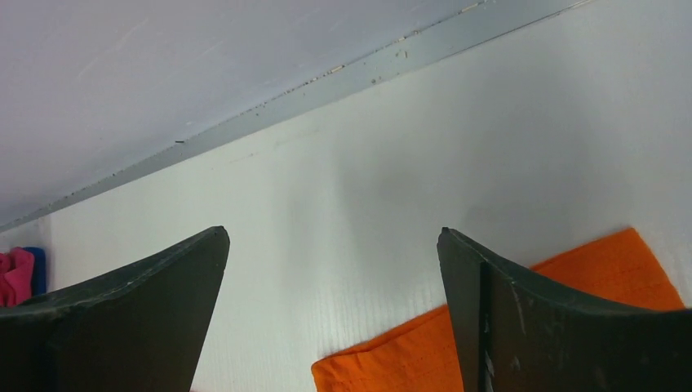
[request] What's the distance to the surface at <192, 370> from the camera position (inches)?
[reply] The depth is 4.6 inches.
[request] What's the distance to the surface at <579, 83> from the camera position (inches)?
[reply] The depth is 5.4 inches.
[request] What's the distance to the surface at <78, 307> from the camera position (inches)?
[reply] The depth is 2.7 inches.
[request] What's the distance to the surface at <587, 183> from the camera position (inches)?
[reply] The depth is 5.3 inches.
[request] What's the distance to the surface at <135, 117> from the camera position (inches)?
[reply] The depth is 8.7 inches.
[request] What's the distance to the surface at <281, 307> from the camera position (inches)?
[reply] The depth is 8.5 inches.
